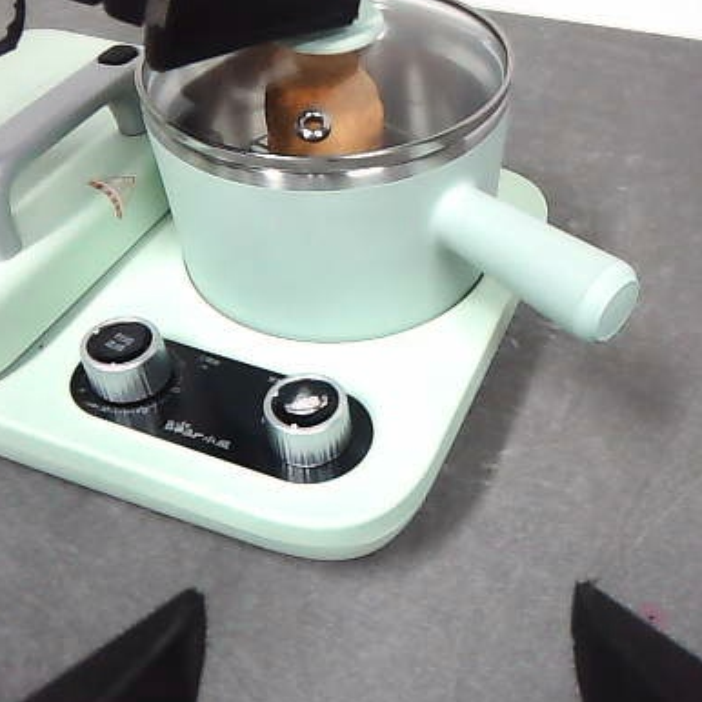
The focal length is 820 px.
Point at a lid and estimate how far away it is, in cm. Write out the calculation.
Location: (371, 102)
Endpoints: (181, 156), (502, 38)
Span in pixels = sqrt((502 - 181)^2 + (156 - 38)^2) = 342 px
Real span ≈ 15.0 cm
Depth = focal length * real span / span in pixels = 820 * 15.0 / 342 = 36.0 cm
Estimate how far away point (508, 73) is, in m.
0.34
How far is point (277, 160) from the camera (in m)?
0.30
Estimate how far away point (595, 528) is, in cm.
36.6
